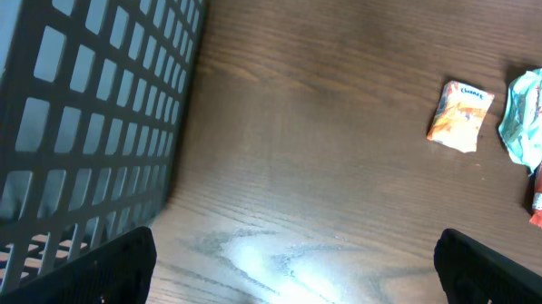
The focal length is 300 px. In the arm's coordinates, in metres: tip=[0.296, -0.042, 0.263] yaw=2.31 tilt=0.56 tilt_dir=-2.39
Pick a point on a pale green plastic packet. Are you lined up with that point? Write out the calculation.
Pale green plastic packet: at (533, 96)
Going straight down, the gripper lands at: (293, 192)
Error right in the picture ≈ 0.274 m
Error up in the picture ≈ 0.112 m
Picture right, in the arm's axes = (cos(yaw), sin(yaw)) = (cos(2.31), sin(2.31)) = (-0.674, 0.739)
Picture up, in the arm's axes = (-sin(yaw), cos(yaw)) = (-0.739, -0.674)
Move = error right × picture right + error up × picture up = 0.274 × (-0.674, 0.739) + 0.112 × (-0.739, -0.674) = (-0.267, 0.127) m
New position = tip + move = (0.296, -0.042) + (-0.267, 0.127) = (0.029, 0.085) m
Length of the move = √((-0.267)² + 0.127²) = 0.296 m
Lined up (within 0.02 m)? 0.296 ≥ 0.02, so no
